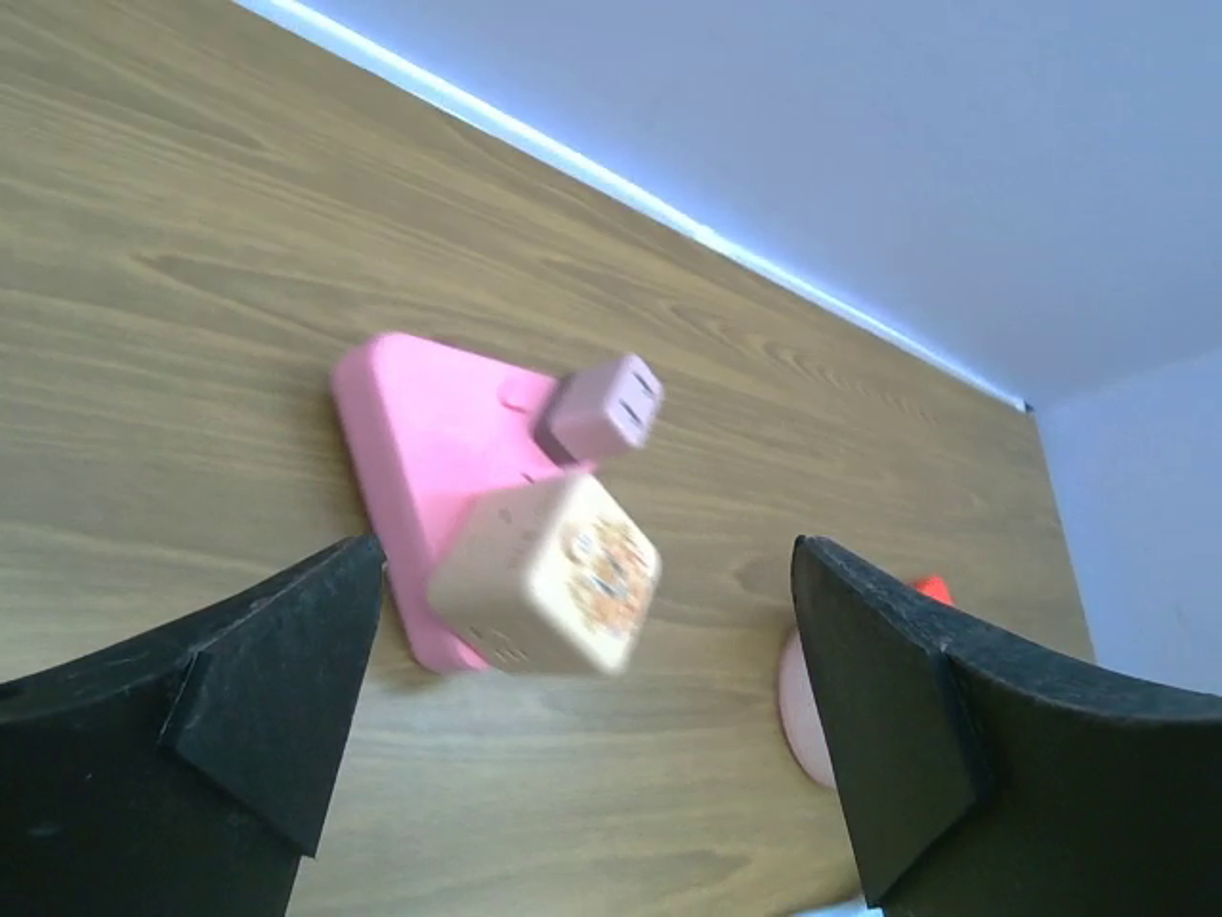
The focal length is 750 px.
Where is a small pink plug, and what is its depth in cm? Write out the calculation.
Pixel: (608, 405)
Endpoints: (549, 432), (663, 388)
Size in the image = sqrt((663 - 549)^2 + (432 - 388)^2) = 122 px
Real size ≈ 5.4 cm
Depth = focal length * real size / size in the image = 750 * 5.4 / 122 = 33.2 cm
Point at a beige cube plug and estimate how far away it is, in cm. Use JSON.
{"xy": [554, 574], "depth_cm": 24.6}
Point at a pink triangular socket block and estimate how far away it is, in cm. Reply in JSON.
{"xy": [428, 478], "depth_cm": 28.3}
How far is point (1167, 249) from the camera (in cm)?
59.2
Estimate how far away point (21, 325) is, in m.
0.249
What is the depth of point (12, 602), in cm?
22.6
